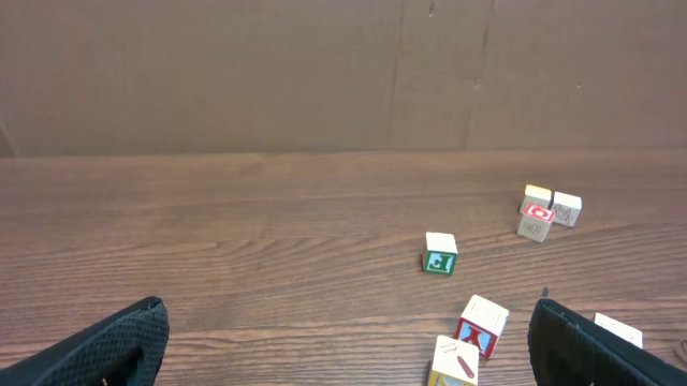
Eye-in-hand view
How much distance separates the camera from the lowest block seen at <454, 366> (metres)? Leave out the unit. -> 0.234
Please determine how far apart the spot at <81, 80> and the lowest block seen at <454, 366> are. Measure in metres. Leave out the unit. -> 0.648
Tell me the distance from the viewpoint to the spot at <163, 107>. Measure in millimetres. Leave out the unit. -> 570
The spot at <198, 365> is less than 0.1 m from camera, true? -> No
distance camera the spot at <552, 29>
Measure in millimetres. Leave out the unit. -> 570
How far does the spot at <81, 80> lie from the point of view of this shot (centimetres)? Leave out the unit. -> 54.2
